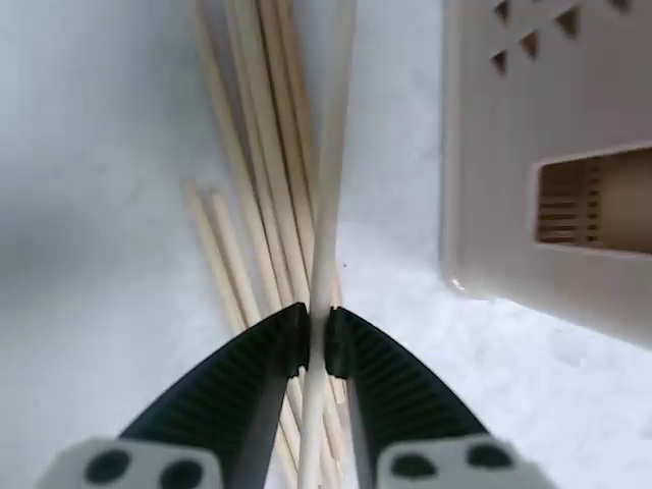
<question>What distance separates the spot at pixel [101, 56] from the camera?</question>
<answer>0.156 m.</answer>
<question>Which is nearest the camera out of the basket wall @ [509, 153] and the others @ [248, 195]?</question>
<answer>The basket wall.</answer>
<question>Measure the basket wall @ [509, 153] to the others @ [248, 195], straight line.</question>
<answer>0.091 m.</answer>
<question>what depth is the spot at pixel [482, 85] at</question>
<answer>0.159 m.</answer>
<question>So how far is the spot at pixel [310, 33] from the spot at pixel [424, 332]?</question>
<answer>0.124 m.</answer>
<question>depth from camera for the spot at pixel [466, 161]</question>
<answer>0.173 m.</answer>
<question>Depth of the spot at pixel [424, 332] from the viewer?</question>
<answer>0.189 m.</answer>
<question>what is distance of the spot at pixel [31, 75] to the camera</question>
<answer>0.152 m.</answer>
